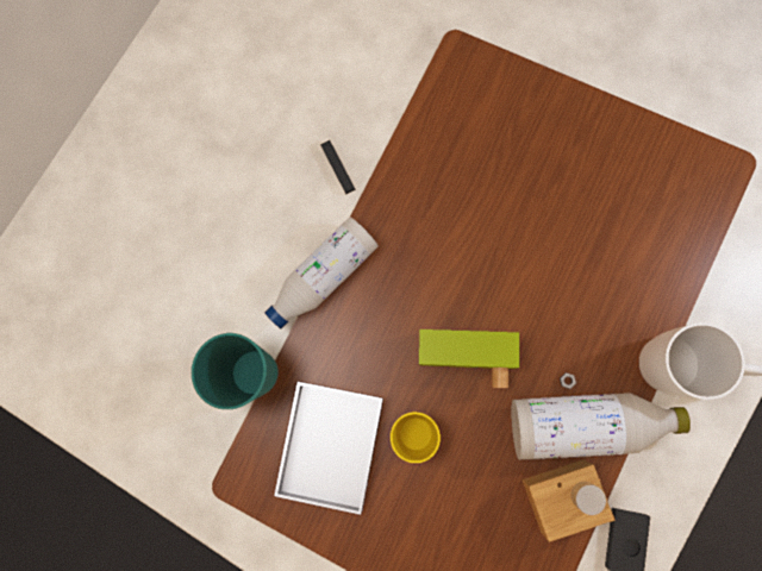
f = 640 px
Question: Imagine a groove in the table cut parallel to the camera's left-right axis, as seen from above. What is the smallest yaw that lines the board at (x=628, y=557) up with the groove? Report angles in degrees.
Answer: 80

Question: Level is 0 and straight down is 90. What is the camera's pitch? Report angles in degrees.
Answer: 80

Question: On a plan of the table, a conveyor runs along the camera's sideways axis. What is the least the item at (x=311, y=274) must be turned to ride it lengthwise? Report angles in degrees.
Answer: 45

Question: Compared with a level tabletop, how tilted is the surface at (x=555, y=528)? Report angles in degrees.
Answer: 0

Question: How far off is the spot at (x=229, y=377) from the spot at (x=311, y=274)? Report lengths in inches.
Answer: 6.5

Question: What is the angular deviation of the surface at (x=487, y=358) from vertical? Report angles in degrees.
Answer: 90

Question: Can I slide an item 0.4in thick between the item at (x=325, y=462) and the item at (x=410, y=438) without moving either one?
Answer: Yes

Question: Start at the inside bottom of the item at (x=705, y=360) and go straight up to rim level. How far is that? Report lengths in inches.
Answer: 3.8

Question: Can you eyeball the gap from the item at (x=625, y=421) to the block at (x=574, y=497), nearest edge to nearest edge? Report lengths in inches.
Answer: 0.3

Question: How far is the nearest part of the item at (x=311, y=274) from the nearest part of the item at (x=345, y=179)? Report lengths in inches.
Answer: 1.6

